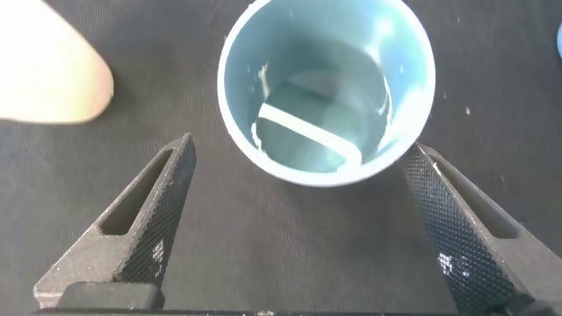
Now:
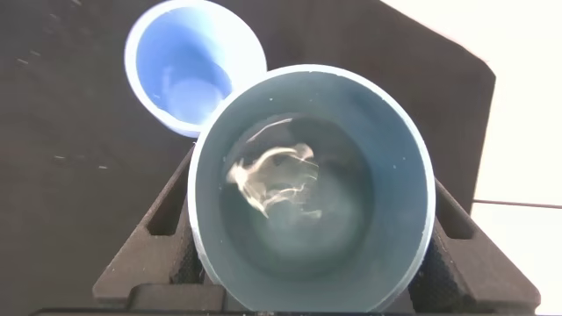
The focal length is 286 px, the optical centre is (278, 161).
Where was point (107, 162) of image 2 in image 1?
[475, 111]
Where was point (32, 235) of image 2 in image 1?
[386, 183]
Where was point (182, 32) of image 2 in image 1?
out of view
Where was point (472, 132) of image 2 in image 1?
out of view
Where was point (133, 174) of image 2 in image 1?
[505, 129]
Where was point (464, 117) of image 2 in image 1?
out of view
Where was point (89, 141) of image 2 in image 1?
[455, 83]
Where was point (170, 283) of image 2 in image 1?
on the gripper
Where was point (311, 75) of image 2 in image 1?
moved
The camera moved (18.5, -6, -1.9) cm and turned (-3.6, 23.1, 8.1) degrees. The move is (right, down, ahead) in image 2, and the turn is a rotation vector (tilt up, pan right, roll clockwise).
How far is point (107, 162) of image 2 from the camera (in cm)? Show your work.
Same point in image 1: (475, 111)
Lens distortion: small
Corrected for the turn = (475, 111) rotated by (3.6, -23.1, -8.1) degrees = (329, 85)
Shift in x = 329 − 107 = 222 px
Pixels from centre = 329 − 278 = 51 px
Depth = (focal length × move right − pixels from centre × move ahead) ÷ shift = (286 × 18.5 − 51 × (-1.9)) ÷ 222 = (5291 − (-96.9)) ÷ 222 = 5387.9 ÷ 222 = 24.3 cm
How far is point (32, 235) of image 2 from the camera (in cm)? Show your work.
Same point in image 1: (386, 183)
Lens distortion: small
Corrected for the turn = (386, 183) rotated by (3.6, -23.1, -8.1) degrees = (267, 157)
Shift in x = 267 − 32 = 235 px
Pixels from centre = 267 − 278 = -11 px
Depth = (focal length × move right − pixels from centre × move ahead) ÷ shift = (286 × 18.5 − (-11) × (-1.9)) ÷ 235 = (5291 − 20.9) ÷ 235 = 5270.1 ÷ 235 = 22.4 cm
